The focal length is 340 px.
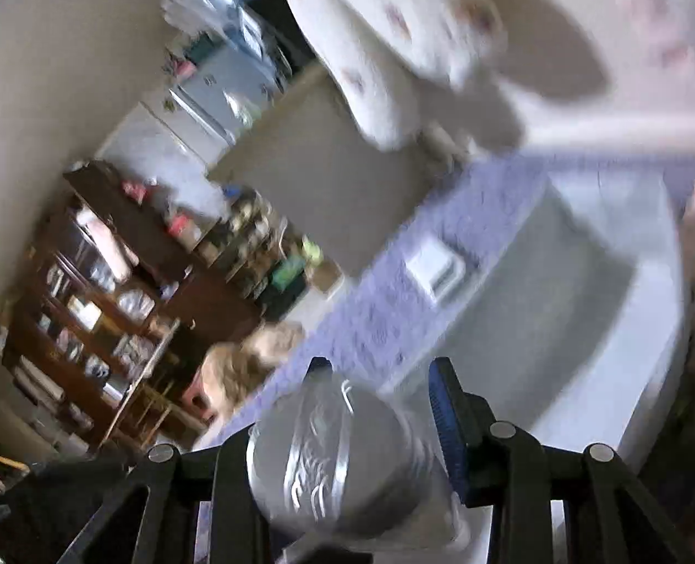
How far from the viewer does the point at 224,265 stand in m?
2.334

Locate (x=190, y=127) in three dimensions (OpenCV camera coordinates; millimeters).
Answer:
(-1144, -1088, 2059)

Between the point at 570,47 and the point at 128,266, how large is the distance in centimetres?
247.5

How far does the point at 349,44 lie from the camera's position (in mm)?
393

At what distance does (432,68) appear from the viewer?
1.093ft

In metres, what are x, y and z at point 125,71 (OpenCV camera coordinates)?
(-1.604, -1.447, 1.643)

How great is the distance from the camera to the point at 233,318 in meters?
2.296

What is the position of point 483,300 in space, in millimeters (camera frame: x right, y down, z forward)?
(94, 13, 222)

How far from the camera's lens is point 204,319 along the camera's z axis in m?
2.229

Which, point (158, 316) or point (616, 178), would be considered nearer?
point (616, 178)

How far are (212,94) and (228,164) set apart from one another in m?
1.236

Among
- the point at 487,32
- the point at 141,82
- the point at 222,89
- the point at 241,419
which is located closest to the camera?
the point at 487,32

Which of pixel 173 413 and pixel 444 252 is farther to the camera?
pixel 173 413

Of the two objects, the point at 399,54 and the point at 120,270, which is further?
the point at 120,270

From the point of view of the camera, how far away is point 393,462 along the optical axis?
0.230ft

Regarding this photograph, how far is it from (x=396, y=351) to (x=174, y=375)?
88.23 inches

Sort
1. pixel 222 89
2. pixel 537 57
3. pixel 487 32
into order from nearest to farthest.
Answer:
pixel 487 32
pixel 537 57
pixel 222 89

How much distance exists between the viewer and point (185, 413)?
193.0 centimetres

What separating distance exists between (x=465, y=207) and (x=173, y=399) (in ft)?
7.430

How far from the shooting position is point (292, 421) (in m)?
0.080

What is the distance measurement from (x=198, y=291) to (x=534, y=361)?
2282 millimetres

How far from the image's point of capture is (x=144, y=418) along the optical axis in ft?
6.179

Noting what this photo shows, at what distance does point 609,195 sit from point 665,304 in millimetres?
96
